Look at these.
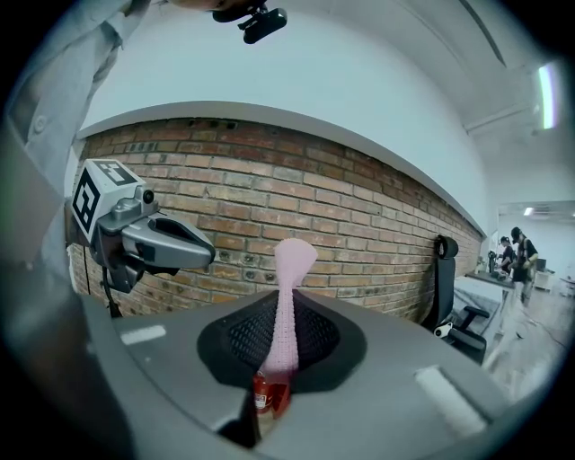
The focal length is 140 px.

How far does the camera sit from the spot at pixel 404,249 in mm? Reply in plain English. From the lens, the spot at pixel 404,249 is about 658 mm away.
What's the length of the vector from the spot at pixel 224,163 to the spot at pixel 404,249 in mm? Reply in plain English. The spot at pixel 224,163 and the spot at pixel 404,249 are 1046 mm apart.
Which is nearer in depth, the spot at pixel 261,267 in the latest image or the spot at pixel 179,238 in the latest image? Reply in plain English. Of the spot at pixel 261,267 in the latest image and the spot at pixel 179,238 in the latest image, nearest the camera position is the spot at pixel 179,238 in the latest image.
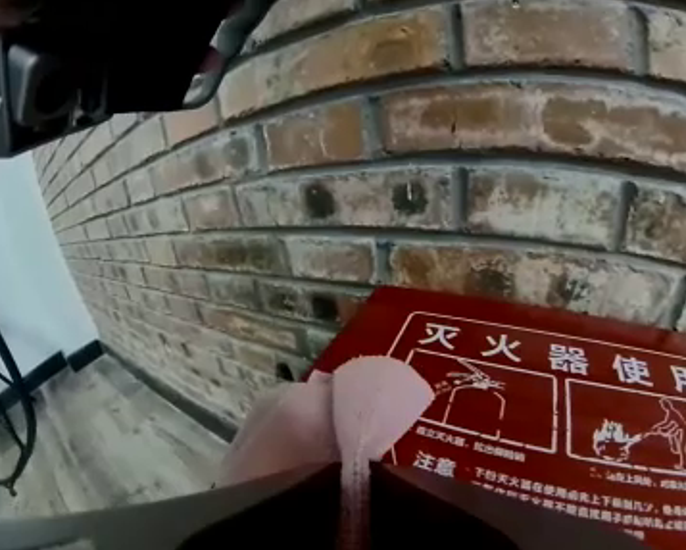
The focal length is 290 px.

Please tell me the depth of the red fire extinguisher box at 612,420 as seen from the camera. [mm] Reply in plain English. Looking through the camera, the red fire extinguisher box at 612,420 is about 95 mm away.
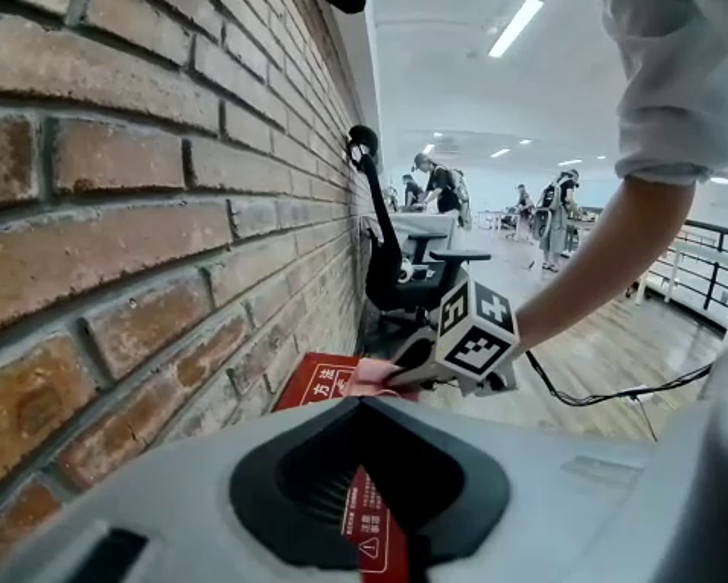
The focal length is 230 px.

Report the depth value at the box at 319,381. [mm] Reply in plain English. The box at 319,381 is at a depth of 354 mm.
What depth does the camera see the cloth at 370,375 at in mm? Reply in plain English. In this image, the depth of the cloth at 370,375 is roughly 333 mm.
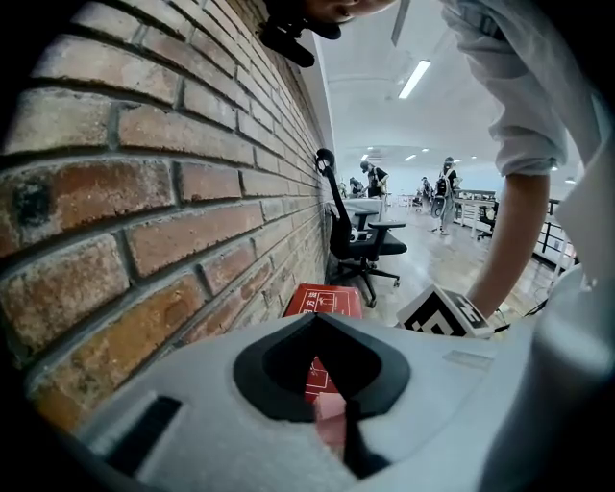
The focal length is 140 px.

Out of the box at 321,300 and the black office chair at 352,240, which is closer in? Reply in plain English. Comparing the box at 321,300 and the black office chair at 352,240, the smaller distance from the camera belongs to the box.
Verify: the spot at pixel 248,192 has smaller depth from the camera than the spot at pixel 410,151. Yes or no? Yes
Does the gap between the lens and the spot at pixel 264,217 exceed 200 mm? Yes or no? Yes
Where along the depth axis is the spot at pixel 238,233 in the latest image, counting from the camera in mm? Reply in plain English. The camera sees the spot at pixel 238,233 in the latest image at a depth of 226 mm.
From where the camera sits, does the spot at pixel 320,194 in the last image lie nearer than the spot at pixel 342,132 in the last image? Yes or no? Yes
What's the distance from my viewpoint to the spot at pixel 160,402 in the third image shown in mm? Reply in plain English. The camera sees the spot at pixel 160,402 in the third image shown at a depth of 136 mm.
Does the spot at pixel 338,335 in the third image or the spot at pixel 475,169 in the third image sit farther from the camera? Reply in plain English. Given the spot at pixel 338,335 in the third image and the spot at pixel 475,169 in the third image, the farther one from the lens is the spot at pixel 475,169 in the third image.
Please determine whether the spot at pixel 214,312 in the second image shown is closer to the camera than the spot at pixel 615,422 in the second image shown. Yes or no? No
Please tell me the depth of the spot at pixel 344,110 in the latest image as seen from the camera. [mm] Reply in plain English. The picture puts the spot at pixel 344,110 in the latest image at a depth of 2600 mm.
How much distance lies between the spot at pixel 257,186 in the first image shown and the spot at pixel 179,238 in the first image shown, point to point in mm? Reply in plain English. The Euclidean distance from the spot at pixel 257,186 in the first image shown to the spot at pixel 179,238 in the first image shown measures 418 mm.
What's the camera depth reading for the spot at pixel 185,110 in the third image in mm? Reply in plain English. The distance between the lens and the spot at pixel 185,110 in the third image is 141 mm.
